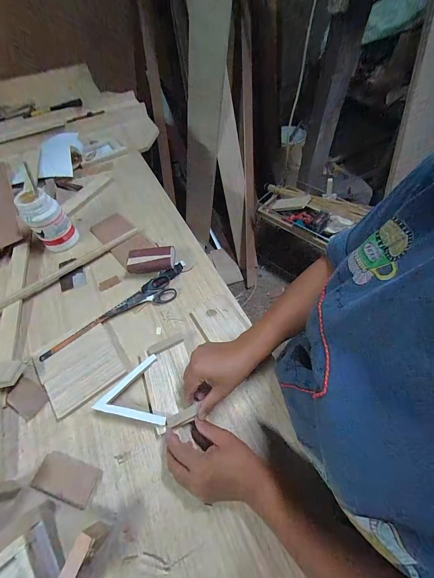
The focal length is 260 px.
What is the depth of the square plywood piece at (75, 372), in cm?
45.5
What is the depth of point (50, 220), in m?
0.545
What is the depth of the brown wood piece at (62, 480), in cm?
37.5
